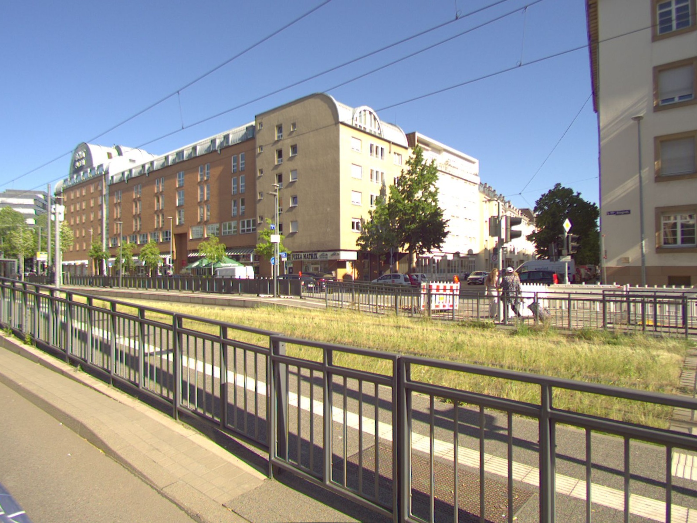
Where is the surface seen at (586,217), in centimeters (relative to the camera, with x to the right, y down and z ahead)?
(2784, -497, 5258)

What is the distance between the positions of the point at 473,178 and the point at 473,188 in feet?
5.51

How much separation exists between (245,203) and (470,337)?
1849 inches

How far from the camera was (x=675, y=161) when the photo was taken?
20.2 m

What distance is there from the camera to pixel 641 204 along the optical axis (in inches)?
817

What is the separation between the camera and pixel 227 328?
11330mm

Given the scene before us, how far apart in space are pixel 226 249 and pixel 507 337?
167 ft

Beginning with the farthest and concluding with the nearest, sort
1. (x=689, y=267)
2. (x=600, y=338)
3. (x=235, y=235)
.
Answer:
(x=235, y=235) → (x=689, y=267) → (x=600, y=338)

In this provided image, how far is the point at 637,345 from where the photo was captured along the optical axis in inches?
354

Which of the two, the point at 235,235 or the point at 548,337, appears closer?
the point at 548,337

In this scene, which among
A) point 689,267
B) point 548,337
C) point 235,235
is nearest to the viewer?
point 548,337

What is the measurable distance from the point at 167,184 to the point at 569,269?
183 feet

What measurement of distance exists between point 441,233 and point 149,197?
49005 millimetres

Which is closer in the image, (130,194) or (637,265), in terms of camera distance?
(637,265)

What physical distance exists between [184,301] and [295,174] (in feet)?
96.0

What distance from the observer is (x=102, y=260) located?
2712 inches

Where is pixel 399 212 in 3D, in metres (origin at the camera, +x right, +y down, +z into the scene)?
(4.94, -4.69, 42.96)

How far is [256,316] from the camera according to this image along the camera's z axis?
14029mm

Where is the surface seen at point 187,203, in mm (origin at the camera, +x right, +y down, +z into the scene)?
(-23476, -8106, 61831)

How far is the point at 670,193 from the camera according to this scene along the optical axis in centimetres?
2018

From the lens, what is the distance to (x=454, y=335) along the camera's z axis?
33.6 feet

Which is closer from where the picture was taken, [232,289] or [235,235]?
[232,289]

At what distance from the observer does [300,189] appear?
46.3m
